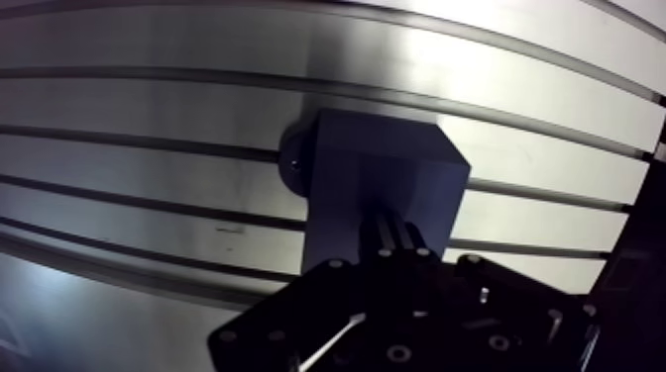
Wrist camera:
Of the slotted table at column 149, row 108 and the blue block at column 347, row 168, the shallower in depth is the blue block.
Of pixel column 121, row 202 and pixel column 626, row 333, the shallower in depth is pixel column 121, row 202.
Of pixel column 522, row 259 and pixel column 373, row 124, the shallower in depth is pixel column 373, row 124.
Of pixel column 128, row 263 and pixel column 105, row 43, the shallower in depth is pixel column 105, row 43.
